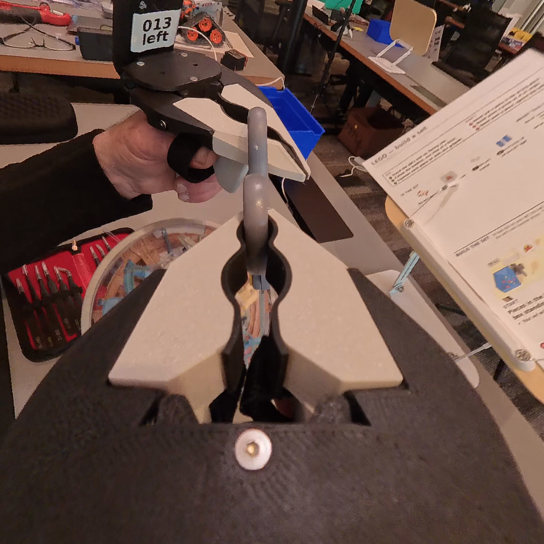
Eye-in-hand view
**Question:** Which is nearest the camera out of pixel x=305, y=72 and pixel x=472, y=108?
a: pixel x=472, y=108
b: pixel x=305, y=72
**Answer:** a

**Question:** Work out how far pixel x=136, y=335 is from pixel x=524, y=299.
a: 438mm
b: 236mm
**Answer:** a

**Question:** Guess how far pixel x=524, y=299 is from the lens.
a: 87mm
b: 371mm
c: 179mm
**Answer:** b

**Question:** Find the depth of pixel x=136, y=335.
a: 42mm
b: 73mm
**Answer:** b

